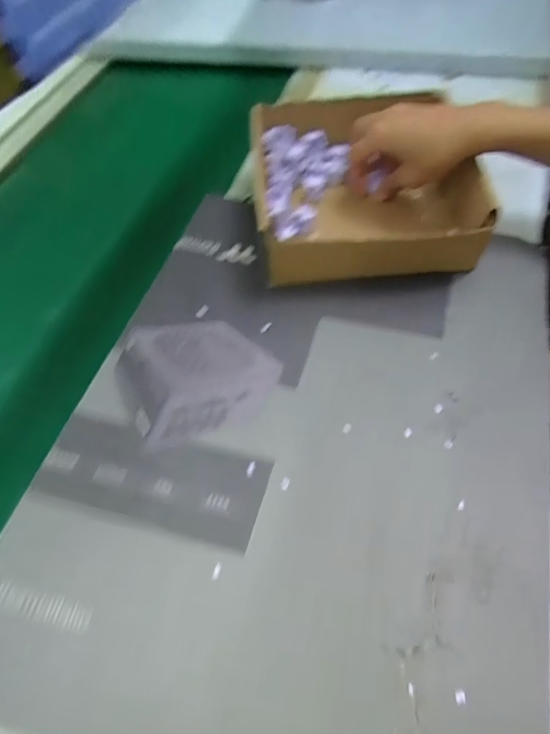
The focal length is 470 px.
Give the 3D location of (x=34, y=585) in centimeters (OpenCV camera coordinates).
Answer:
(-15.8, 14.6, 31.9)

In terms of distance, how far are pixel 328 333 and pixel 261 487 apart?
0.146 meters

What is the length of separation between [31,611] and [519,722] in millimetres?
302

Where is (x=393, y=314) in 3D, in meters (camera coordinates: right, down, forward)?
(0.108, -0.046, 0.414)

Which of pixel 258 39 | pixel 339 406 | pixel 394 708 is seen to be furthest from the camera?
pixel 258 39

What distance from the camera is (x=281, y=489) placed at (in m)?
0.344

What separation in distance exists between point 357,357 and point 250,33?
0.725 meters

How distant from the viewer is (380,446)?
0.355 m

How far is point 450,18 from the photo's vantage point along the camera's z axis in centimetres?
84.3

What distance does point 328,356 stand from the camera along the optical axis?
398 millimetres

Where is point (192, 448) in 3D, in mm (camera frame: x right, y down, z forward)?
(-63, 64, 368)

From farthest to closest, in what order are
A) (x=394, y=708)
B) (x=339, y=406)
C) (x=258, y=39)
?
1. (x=258, y=39)
2. (x=339, y=406)
3. (x=394, y=708)

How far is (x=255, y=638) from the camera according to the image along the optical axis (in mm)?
298

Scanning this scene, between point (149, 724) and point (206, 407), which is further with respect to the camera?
point (206, 407)

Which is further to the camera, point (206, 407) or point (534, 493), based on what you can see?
point (206, 407)

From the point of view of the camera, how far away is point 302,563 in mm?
322

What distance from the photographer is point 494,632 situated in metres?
0.277

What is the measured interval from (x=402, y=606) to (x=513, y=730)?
0.277ft

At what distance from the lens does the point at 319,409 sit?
37.3 centimetres

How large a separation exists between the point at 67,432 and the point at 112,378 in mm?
54

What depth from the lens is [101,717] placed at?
10.79 inches

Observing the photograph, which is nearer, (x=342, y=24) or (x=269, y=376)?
(x=269, y=376)

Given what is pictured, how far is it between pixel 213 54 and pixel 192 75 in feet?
0.189
